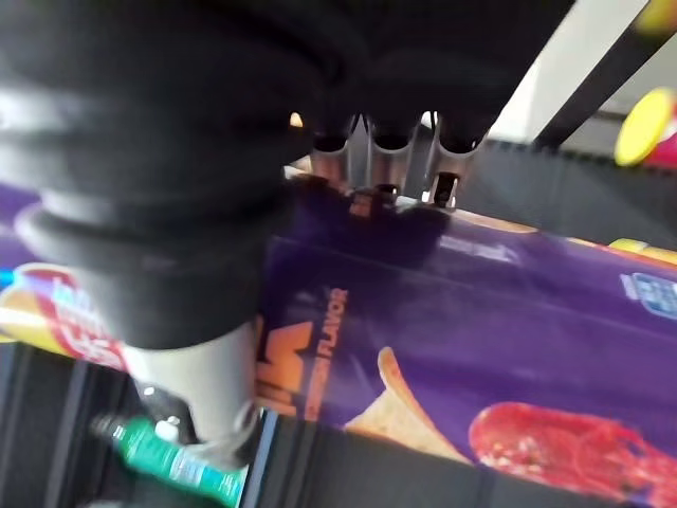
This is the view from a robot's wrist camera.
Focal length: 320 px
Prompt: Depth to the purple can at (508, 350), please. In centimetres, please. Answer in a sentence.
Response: The purple can at (508, 350) appears at a camera distance of 8.1cm.

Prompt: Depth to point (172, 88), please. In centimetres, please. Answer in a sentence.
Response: Point (172, 88) appears at a camera distance of 3.9cm.

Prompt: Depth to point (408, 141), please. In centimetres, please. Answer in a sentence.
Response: Point (408, 141) appears at a camera distance of 11.2cm.

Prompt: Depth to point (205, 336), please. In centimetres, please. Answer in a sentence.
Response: Point (205, 336) appears at a camera distance of 6.2cm.

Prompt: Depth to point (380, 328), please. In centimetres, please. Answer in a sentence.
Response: Point (380, 328) appears at a camera distance of 8.3cm.

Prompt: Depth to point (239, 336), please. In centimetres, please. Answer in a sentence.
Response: Point (239, 336) appears at a camera distance of 6.8cm.

